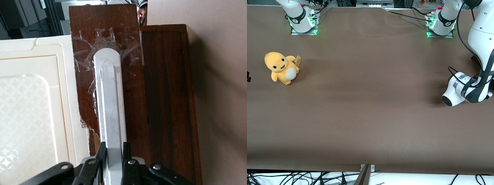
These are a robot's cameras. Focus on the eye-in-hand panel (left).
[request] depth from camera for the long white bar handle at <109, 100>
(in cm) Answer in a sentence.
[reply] The long white bar handle at <109, 100> lies at roughly 13.9 centimetres from the camera.
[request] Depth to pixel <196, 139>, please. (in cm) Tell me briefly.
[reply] The depth of pixel <196, 139> is 29.6 centimetres.
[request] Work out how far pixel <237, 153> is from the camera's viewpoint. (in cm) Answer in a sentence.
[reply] In this image, the depth of pixel <237, 153> is roughly 20.6 centimetres.
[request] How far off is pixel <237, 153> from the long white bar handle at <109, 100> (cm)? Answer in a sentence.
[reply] The real-world distance between the long white bar handle at <109, 100> and pixel <237, 153> is approximately 19.7 centimetres.
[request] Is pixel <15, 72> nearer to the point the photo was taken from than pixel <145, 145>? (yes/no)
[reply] No
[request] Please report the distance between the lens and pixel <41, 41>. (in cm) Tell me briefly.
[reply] Looking through the camera, pixel <41, 41> is about 26.9 centimetres away.
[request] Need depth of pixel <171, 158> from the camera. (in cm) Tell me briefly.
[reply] Pixel <171, 158> sits 29.0 centimetres from the camera.
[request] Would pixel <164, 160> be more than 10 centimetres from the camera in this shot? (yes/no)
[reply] Yes
